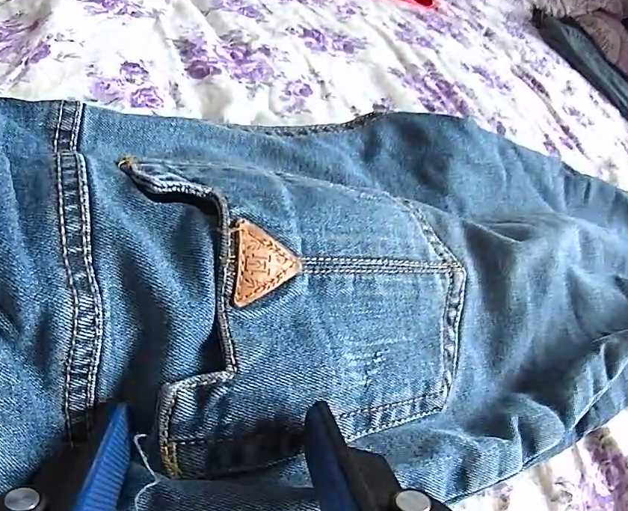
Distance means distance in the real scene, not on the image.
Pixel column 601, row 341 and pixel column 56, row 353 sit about 21.9 cm from each other.
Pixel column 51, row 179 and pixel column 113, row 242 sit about 2.6 cm from each other.
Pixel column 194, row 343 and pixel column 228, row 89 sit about 18.0 cm from each other.
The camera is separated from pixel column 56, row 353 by 9.0 cm.
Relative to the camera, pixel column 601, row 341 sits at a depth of 18.6 cm.
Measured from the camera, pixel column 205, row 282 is 11.5 cm away.
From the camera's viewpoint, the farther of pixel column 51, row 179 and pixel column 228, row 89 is pixel column 228, row 89.
